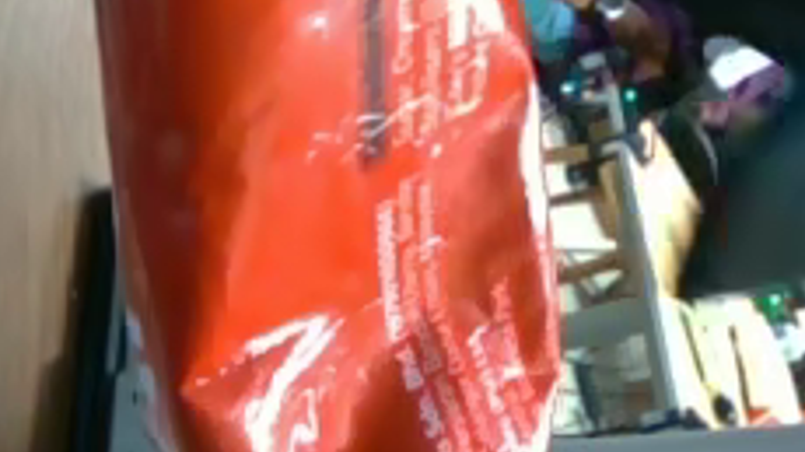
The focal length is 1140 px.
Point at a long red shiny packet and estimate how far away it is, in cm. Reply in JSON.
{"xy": [309, 26], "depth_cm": 6.0}
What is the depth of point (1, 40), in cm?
55.0
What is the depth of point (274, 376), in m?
0.06
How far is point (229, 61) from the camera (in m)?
0.06
